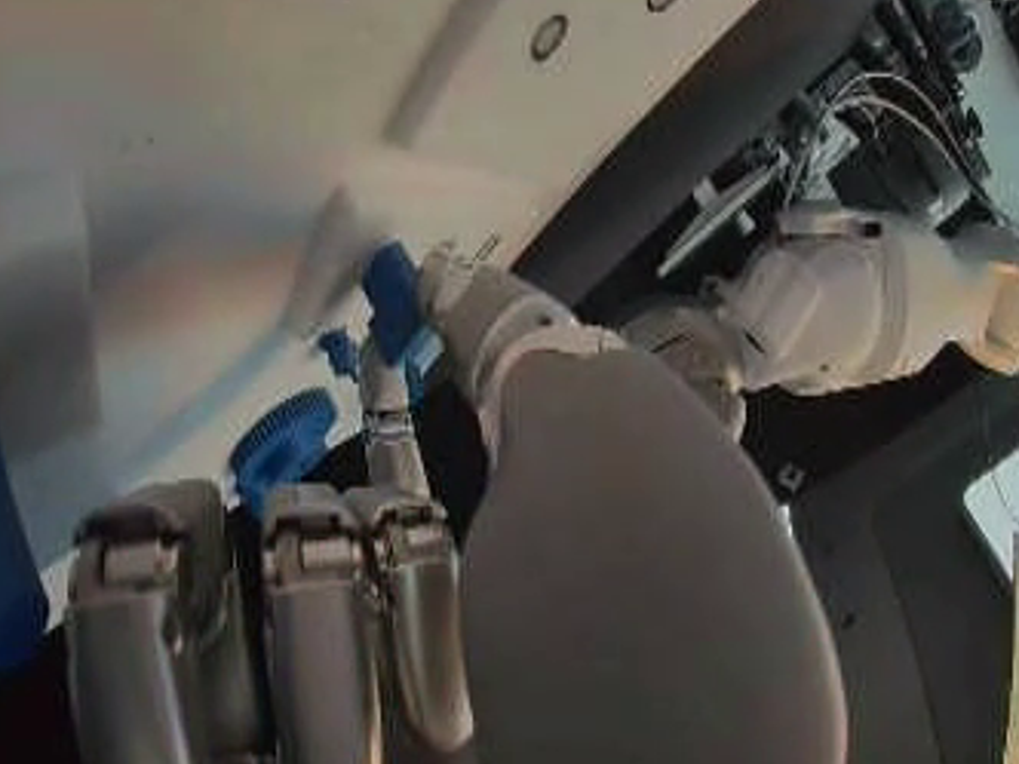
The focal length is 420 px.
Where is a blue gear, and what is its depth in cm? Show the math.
Pixel: (290, 437)
Edges: (236, 489), (331, 401)
Apparent span = sqrt((331 - 236)**2 + (489 - 401)**2) = 129 px
Actual span ~ 6.4 cm
Depth = focal length * actual span / apparent span = 420 * 6.4 / 129 = 20.8 cm
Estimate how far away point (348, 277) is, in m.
0.135
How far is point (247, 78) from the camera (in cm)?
5.5
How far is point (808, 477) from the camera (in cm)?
257.0
